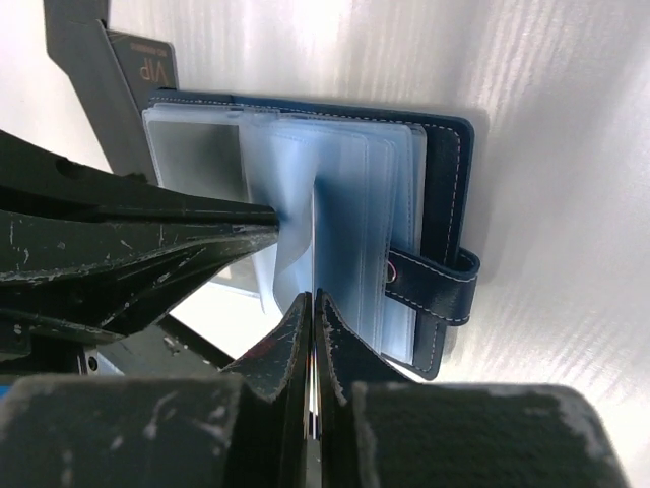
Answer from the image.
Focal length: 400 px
From the look of it, the point at (x=465, y=123) is 0.114 metres from the camera.
From the camera's viewpoint, the farther of the point at (x=61, y=284) and the point at (x=293, y=360) is the point at (x=61, y=284).
Looking at the point at (x=103, y=293) and the point at (x=593, y=433), what sits nearer the lens is the point at (x=593, y=433).
